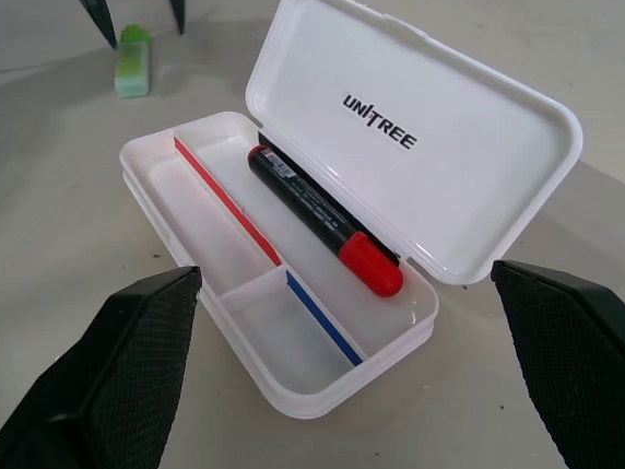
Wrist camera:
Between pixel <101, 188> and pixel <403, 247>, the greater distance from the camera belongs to pixel <101, 188>.
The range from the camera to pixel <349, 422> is 0.164m.
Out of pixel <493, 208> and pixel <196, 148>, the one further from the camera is pixel <196, 148>.
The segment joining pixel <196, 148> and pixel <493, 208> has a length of 0.183m.
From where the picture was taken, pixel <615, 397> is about 0.061m away.
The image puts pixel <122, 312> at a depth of 0.071m.
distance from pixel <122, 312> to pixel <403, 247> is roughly 0.152m
